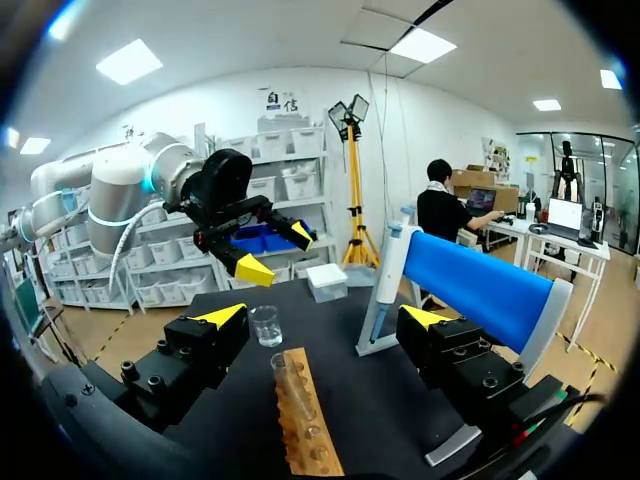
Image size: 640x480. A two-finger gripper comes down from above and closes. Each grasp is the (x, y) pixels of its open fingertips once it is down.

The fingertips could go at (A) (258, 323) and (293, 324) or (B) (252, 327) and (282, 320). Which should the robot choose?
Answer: B

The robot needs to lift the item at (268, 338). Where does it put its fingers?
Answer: [[250, 328], [284, 319]]

